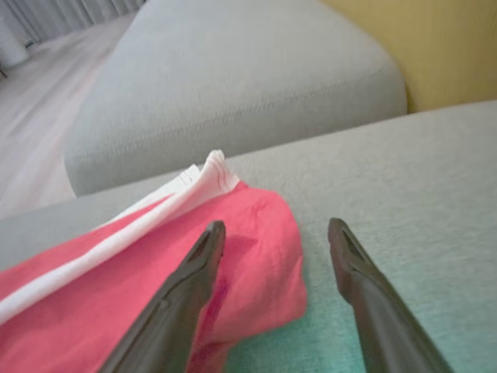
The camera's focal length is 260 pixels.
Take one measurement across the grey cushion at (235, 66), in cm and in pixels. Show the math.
Physical span ≈ 48.3 cm
Opposite edges: (82, 105), (367, 34)
Apparent span = √((367 - 82)² + (105 - 34)²) = 294 px
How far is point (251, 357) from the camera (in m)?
0.117
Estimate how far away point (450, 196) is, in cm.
15.9
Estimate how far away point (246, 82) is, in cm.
36.5
